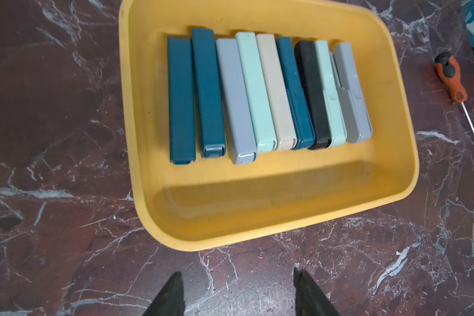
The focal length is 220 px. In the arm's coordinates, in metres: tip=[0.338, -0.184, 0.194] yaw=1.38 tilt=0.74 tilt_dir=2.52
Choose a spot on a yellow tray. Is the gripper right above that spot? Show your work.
Yellow tray: pixel (205, 204)
Spot straight below the gripper: (195, 240)
Gap right in the image ≈ 0.022 m
Gap up in the image ≈ 0.028 m
Image right, in the arm's axes = (cos(yaw), sin(yaw)) = (cos(1.38), sin(1.38)) = (0.190, 0.982)
Image up, in the arm's axes = (-sin(yaw), cos(yaw)) = (-0.982, 0.190)
Move = gap right × image right + gap up × image up = 0.022 × (0.190, 0.982) + 0.028 × (-0.982, 0.190) = (-0.023, 0.027) m
Goal = tip + move = (0.338, -0.184) + (-0.023, 0.027) = (0.315, -0.157) m
Length of the move = √((-0.023)² + 0.027²) = 0.035 m
Lined up (within 0.02 m)? 0.035 ≥ 0.02, so no
